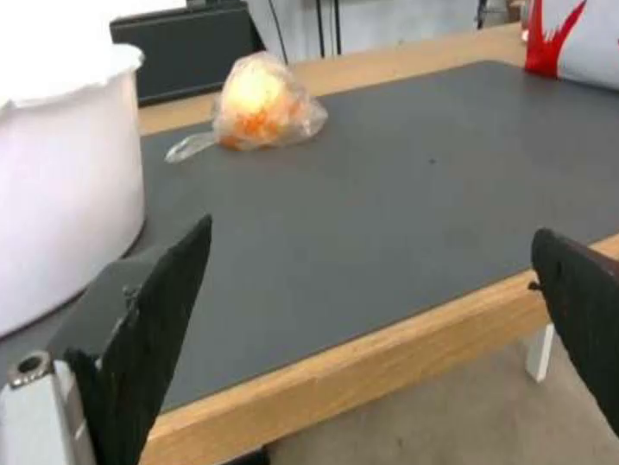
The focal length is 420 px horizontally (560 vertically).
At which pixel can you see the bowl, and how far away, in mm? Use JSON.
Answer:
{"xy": [19, 189], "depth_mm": 221}

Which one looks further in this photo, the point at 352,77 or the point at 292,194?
the point at 352,77

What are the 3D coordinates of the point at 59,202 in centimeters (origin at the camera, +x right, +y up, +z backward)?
(-13.6, 1.2, -23.8)

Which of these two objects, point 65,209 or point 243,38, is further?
point 243,38

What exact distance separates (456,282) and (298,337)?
9.3 cm

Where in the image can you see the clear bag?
(265, 102)

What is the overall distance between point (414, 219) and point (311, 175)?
0.11 metres

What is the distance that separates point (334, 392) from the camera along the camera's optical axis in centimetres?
21.4

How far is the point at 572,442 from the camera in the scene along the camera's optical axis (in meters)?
1.03

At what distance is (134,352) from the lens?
0.302ft

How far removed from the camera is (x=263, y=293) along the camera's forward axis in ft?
0.82

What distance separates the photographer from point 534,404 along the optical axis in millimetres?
1135

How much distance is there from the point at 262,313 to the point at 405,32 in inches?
129.62

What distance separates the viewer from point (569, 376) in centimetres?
119.3

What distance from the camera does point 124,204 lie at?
286 millimetres

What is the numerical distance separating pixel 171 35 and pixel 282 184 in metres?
0.38

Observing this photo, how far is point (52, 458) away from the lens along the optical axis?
6.6 centimetres

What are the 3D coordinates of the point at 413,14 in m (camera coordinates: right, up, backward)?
(0.793, 1.248, -3.188)

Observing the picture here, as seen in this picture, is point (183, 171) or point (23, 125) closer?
point (23, 125)
